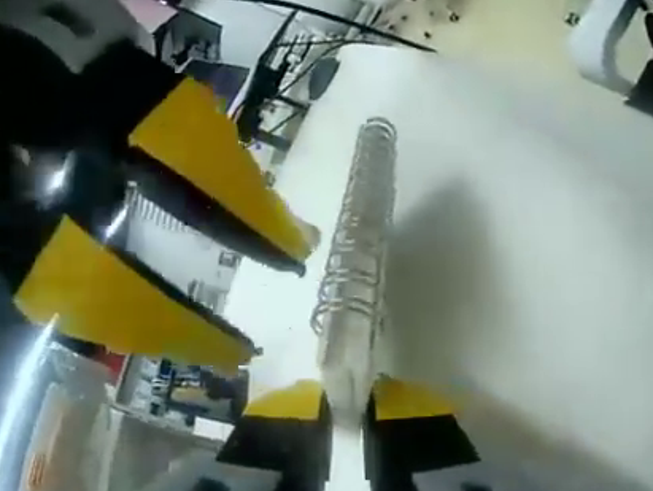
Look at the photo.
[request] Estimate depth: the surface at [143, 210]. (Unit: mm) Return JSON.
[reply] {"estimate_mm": 4346}
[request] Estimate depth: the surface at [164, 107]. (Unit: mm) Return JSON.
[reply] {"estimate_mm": 62}
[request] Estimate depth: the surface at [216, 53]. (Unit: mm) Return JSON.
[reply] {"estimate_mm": 1555}
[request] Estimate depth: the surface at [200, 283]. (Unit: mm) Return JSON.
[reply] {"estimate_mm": 4003}
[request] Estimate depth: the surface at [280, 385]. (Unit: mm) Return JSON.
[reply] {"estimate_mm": 280}
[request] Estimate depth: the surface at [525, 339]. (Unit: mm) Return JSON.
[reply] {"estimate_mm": 85}
